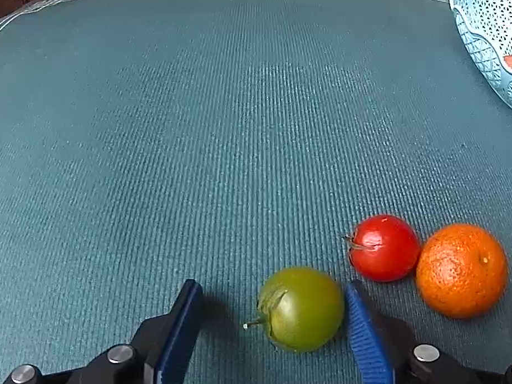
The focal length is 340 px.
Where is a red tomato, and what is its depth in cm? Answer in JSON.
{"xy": [384, 247], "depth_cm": 12.3}
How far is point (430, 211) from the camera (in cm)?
16.0
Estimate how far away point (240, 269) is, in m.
0.136
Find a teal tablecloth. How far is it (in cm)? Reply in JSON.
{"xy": [163, 117], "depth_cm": 18.6}
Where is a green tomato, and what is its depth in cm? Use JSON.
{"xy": [303, 309], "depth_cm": 10.4}
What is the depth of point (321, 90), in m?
0.210
